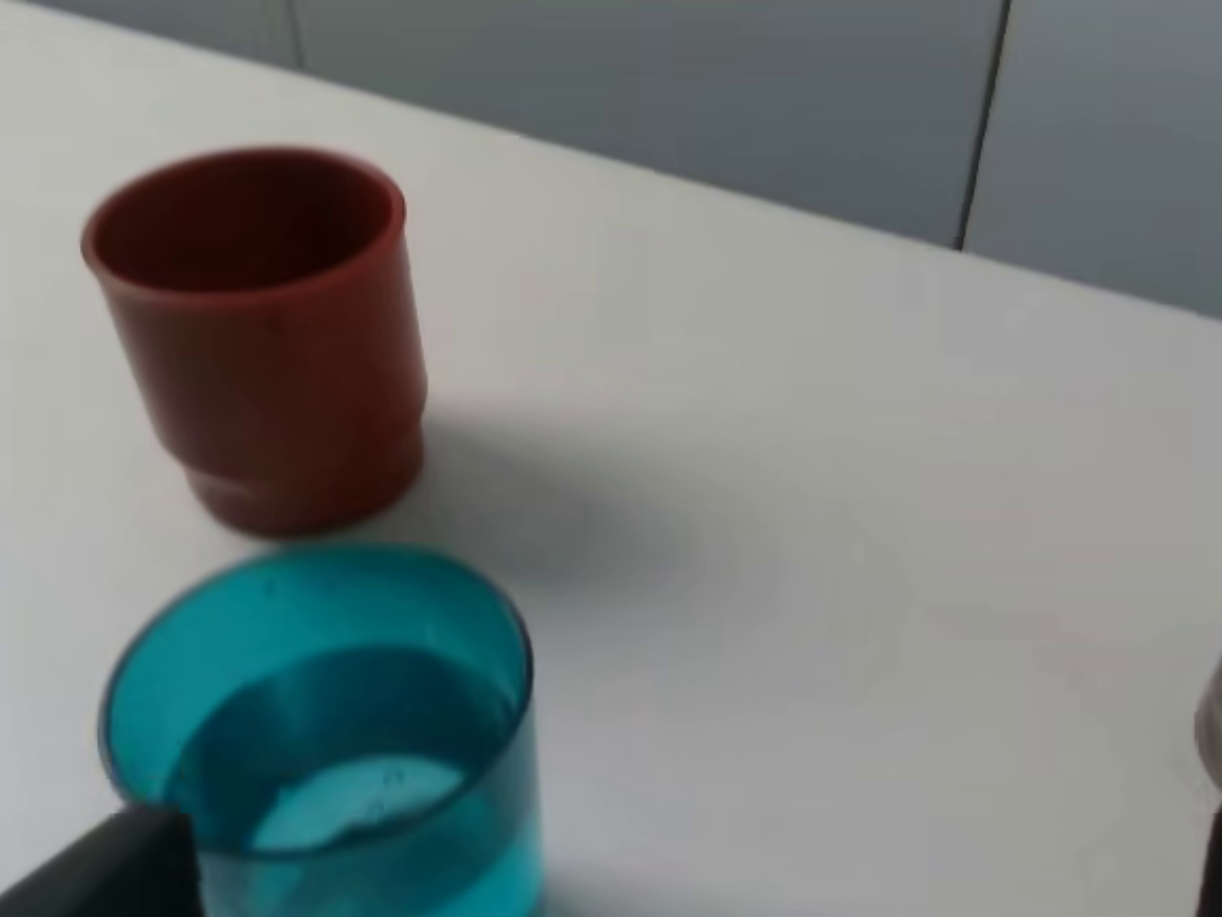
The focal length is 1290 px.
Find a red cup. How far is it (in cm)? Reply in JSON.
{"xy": [263, 327], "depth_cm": 31.3}
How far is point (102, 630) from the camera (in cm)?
34.4
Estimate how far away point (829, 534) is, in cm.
36.9
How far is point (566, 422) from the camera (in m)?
0.404
